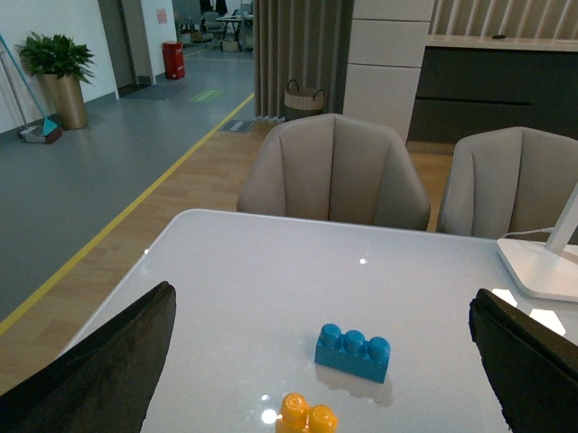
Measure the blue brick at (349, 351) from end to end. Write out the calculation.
Physical size ≈ 9.0 cm
Edges: (317, 342), (387, 362)
Size in the image = √((387 − 317)² + (362 − 342)²) = 73 px
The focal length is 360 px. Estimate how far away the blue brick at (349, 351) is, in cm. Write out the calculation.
Distance = focal length × physical size / size in the image = 360 × 9.0 / 73 = 44.4 cm
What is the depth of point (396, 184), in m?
0.829
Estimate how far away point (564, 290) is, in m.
0.614
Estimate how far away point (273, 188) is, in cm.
86.8
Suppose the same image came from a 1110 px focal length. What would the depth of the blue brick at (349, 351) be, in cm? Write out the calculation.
Distance = focal length × physical size / size in the image = 1110 × 9.0 / 73 = 136.8 cm
